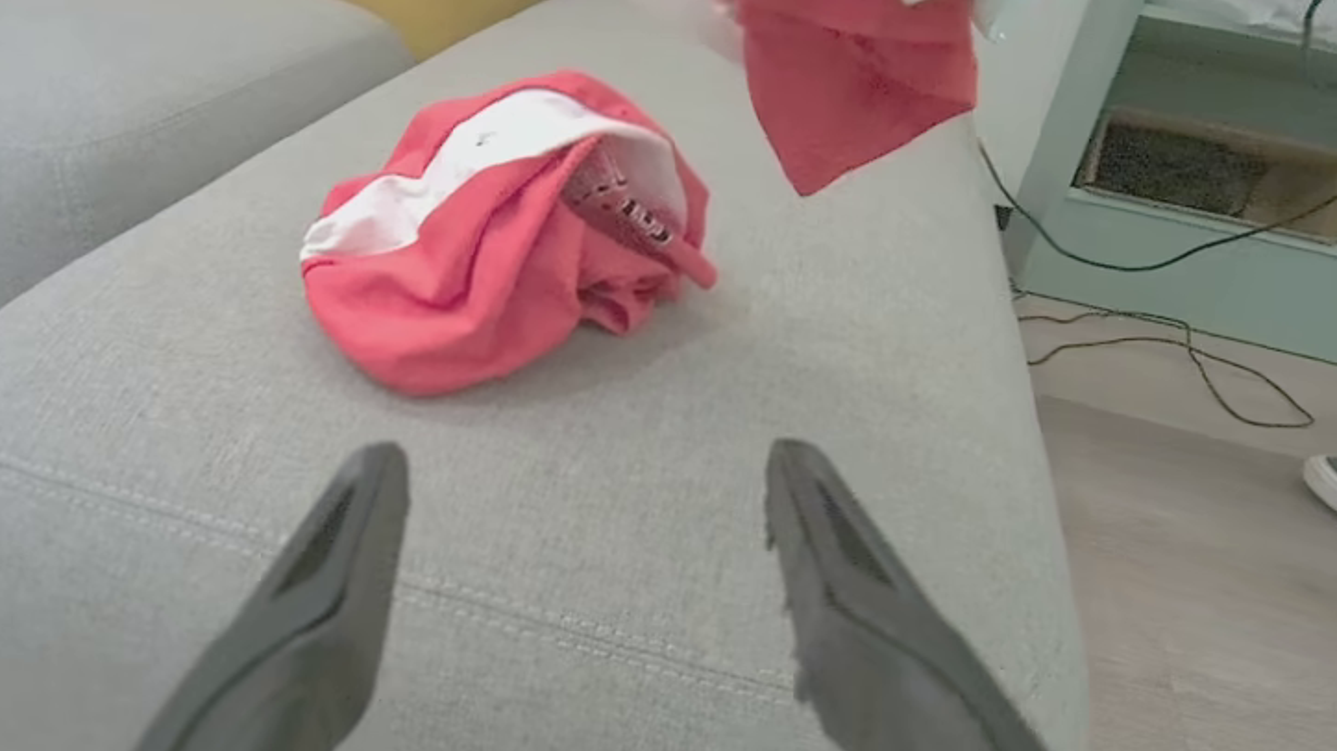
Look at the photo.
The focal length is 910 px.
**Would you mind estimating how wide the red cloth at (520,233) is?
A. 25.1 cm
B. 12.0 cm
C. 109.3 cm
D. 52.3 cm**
B. 12.0 cm

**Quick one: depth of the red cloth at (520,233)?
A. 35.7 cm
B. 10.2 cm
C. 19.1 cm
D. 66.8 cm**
A. 35.7 cm

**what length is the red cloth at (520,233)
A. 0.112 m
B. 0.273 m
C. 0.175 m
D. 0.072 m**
C. 0.175 m

